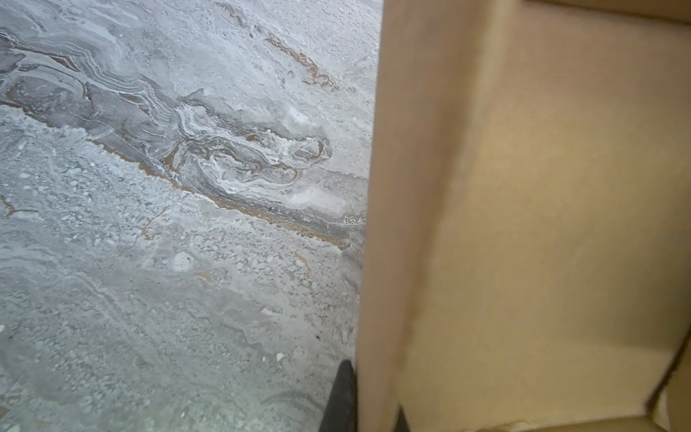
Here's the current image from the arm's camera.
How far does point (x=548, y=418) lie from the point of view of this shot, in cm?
13.3 cm
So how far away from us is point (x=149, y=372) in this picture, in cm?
14.4 cm
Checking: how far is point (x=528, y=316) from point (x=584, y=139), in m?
0.075 m
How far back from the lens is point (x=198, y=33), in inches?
8.9 in
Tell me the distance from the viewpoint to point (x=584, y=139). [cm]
11.7 cm
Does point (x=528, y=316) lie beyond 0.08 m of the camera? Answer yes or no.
Yes
